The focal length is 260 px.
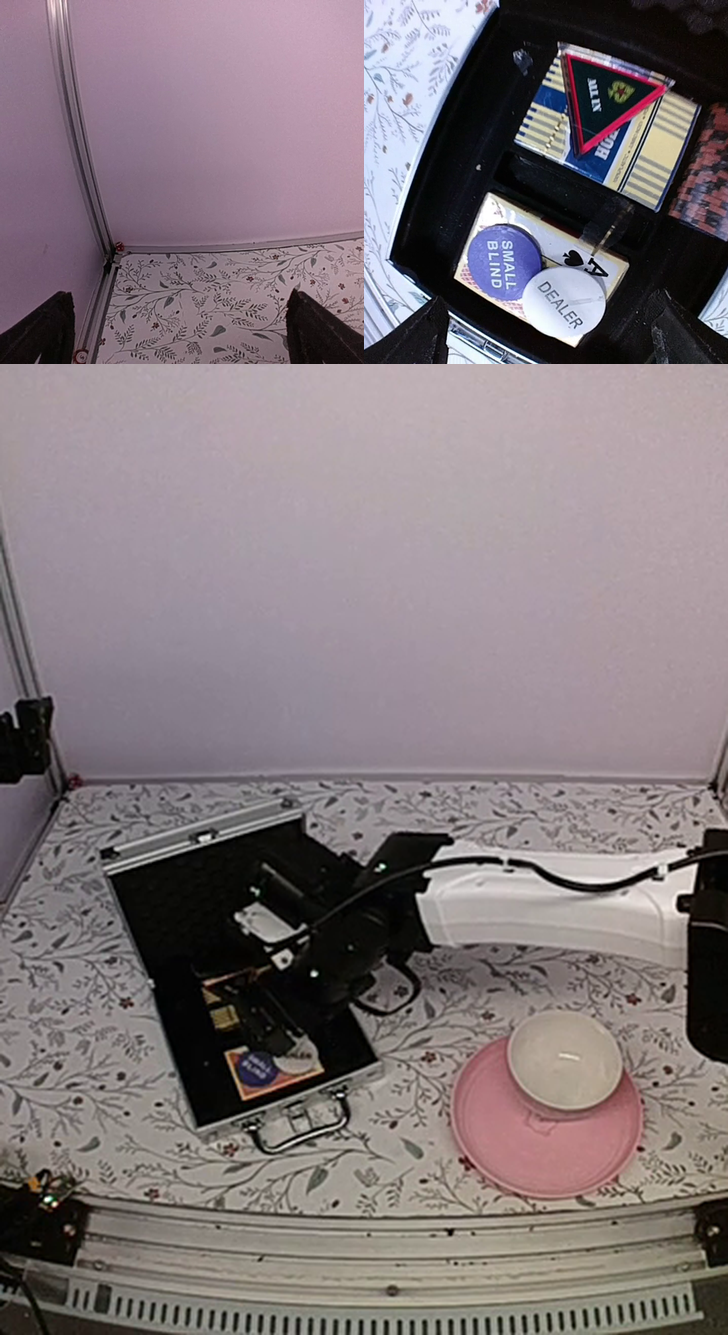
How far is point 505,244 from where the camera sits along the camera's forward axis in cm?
14.2

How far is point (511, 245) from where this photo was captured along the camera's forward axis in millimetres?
142

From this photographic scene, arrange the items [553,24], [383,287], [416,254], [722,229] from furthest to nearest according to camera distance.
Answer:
1. [383,287]
2. [416,254]
3. [553,24]
4. [722,229]

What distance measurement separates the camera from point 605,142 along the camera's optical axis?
13.6 centimetres

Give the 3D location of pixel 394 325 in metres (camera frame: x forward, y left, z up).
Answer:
(0.198, 0.150, -0.142)

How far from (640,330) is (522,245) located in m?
0.10

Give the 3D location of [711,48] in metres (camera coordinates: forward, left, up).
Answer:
(0.106, -0.088, 0.071)

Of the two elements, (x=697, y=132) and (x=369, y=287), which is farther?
(x=369, y=287)

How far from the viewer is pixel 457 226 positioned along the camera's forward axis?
0.573 feet

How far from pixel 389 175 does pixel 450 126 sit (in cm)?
9.0

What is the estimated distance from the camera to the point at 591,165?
0.14 metres

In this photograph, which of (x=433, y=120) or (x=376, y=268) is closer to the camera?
(x=433, y=120)

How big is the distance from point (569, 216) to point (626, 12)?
12.4 cm

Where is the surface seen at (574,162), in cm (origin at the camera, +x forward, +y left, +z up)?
(13.9, -1.5, 1.0)

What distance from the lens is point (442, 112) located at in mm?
152

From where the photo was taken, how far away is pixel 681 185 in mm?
126

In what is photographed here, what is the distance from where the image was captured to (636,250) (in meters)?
0.14

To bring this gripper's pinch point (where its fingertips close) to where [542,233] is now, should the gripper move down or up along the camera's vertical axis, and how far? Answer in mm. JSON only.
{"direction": "up", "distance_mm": 23}

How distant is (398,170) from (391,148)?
0.89 inches

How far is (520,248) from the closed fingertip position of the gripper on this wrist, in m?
0.05

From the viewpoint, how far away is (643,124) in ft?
0.43

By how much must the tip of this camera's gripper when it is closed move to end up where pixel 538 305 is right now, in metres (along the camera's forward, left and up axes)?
(0.041, 0.005, -0.018)

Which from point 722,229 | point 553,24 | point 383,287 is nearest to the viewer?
point 722,229

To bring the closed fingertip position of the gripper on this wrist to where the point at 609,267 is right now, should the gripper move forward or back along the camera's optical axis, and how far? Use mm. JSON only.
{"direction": "forward", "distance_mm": 41}

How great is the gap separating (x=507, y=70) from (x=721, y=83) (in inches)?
5.34

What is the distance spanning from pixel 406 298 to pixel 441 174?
0.12 m
